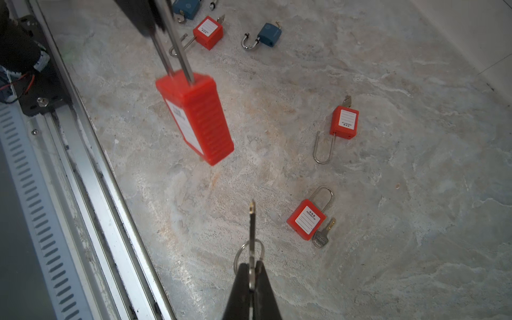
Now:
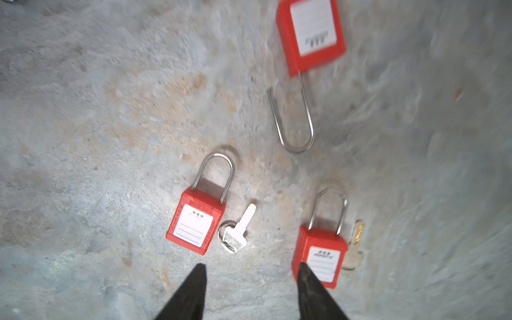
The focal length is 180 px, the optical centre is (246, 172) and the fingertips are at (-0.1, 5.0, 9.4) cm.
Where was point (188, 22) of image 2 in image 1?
[300, 92]
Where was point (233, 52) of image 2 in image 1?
[311, 111]
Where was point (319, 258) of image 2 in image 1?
[307, 214]
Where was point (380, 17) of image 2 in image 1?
[372, 137]
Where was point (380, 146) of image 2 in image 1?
[357, 186]
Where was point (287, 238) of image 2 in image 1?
[292, 203]
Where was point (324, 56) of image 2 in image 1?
[346, 131]
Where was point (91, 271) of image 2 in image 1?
[178, 150]
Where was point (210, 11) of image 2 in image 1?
[310, 94]
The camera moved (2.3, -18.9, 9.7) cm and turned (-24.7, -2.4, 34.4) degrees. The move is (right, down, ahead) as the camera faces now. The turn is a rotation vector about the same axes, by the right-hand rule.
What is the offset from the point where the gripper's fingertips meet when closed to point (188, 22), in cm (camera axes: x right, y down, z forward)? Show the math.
In image 1: (300, 92)
Lens distortion: small
With the camera's turn undone = (300, 92) rotated by (24.7, 2.4, -34.4) degrees = (224, -61)
Shift in y = -61 − 22 = -83 px
Pixels from centre = -61 − 172 = -233 px
Depth = (focal length × move down − pixels from centre × move ahead) ÷ shift = (180 × (-18.9) − (-233) × 9.7) ÷ (-83) = (-3402 − (-2260.1)) ÷ (-83) = -1141.9 ÷ (-83) = 13.8 cm
Right of the camera ≈ -4.4 cm
Down from the camera ≈ -10.8 cm
From the fingertips = (right, down, depth) − fingertips = (-4.4, -10.8, 13.8) − (-0.1, 5.0, 9.4) = (-4.3, -15.8, 4.4) cm
Between the fingers? no
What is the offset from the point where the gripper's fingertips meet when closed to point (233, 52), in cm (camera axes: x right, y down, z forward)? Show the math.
In image 1: (311, 111)
Lens distortion: small
With the camera's turn undone = (311, 111) rotated by (24.7, 2.4, -34.4) degrees = (252, -40)
Shift in y = -40 − 52 = -92 px
Pixels from centre = -40 − 172 = -212 px
Depth = (focal length × move down − pixels from centre × move ahead) ÷ shift = (180 × (-18.9) − (-212) × 9.7) ÷ (-92) = (-3402 − (-2056.4)) ÷ (-92) = -1345.6 ÷ (-92) = 14.6 cm
Right of the camera ≈ -1.1 cm
Down from the camera ≈ -9.2 cm
From the fingertips = (right, down, depth) − fingertips = (-1.1, -9.2, 14.6) − (-0.1, 5.0, 9.4) = (-1.0, -14.2, 5.2) cm
Between the fingers? no
